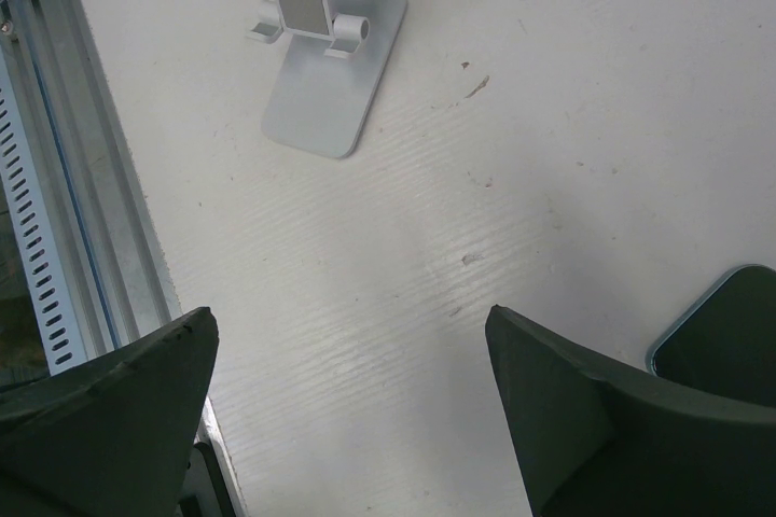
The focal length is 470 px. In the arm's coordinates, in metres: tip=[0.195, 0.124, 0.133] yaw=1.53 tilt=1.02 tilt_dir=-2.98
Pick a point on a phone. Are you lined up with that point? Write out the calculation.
Phone: at (734, 350)
Going straight down, the gripper lands at: (423, 315)
Gap right in the picture ≈ 0.148 m
Gap up in the picture ≈ -0.016 m
Picture right, in the arm's axes = (cos(yaw), sin(yaw)) = (cos(1.53), sin(1.53)) = (0.041, 0.999)
Picture up, in the arm's axes = (-sin(yaw), cos(yaw)) = (-0.999, 0.041)
Move = gap right × picture right + gap up × picture up = 0.148 × (0.041, 0.999) + (-0.016) × (-0.999, 0.041) = (0.022, 0.147) m
Target = tip + move = (0.195, 0.124) + (0.022, 0.147) = (0.217, 0.271) m
Distance to move = √(0.022² + 0.147²) = 0.149 m
Lined up (within 0.02 m)? 0.149 ≥ 0.02, so no
